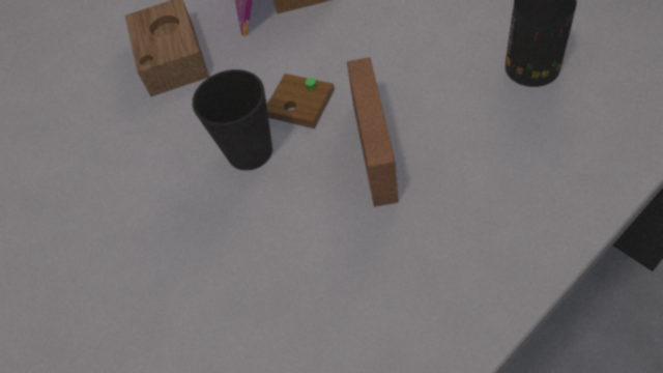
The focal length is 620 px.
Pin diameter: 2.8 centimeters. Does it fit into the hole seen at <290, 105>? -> No
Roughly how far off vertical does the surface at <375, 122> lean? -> ~90°
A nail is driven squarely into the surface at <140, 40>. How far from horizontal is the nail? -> ~90°
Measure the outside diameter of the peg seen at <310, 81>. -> ~1.2 centimeters
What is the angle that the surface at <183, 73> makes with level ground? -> ~90°
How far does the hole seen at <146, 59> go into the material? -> ~0.8 centimeters
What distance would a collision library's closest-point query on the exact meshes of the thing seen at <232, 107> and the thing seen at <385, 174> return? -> ~8.7 centimeters
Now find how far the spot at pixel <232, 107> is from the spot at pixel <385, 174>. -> ~19.2 centimeters
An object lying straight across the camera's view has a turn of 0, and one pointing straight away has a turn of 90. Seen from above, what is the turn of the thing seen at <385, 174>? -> ~82°
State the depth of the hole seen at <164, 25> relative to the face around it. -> ~1.2 centimeters
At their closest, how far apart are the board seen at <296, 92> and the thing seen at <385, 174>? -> ~3.0 centimeters
